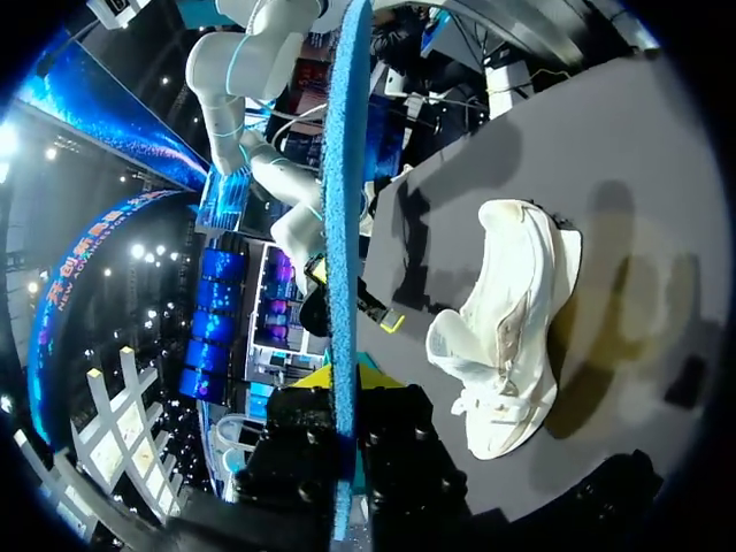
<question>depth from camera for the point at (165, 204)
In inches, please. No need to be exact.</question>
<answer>Roughly 158 inches.</answer>
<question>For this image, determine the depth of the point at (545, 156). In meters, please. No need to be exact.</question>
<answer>I'd say 0.23 meters.</answer>
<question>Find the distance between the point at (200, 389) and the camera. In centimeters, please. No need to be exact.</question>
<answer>536 centimeters from the camera.</answer>
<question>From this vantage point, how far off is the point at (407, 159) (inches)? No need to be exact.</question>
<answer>That's 103 inches.</answer>
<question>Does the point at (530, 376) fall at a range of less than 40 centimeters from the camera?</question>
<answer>Yes.</answer>
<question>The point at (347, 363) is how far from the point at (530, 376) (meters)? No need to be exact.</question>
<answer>They're about 0.21 meters apart.</answer>
